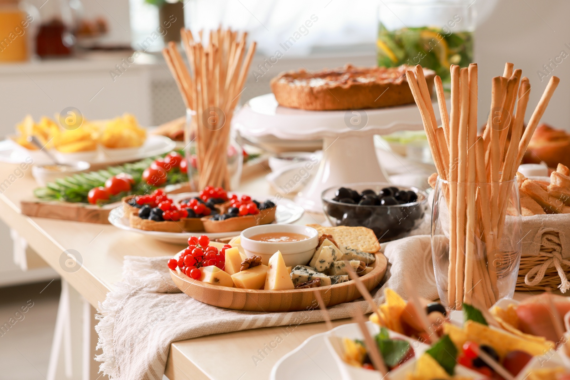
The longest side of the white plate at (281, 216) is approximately 11.0 inches.
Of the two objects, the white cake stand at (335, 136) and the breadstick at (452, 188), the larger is the white cake stand.
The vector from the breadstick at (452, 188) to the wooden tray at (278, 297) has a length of 8.5 inches.
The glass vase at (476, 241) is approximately 3.5 inches in width.
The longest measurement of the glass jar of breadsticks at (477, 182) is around 9.4 inches.
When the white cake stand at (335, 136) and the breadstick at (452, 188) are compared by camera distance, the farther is the white cake stand.
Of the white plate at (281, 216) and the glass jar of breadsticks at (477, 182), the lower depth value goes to the glass jar of breadsticks.
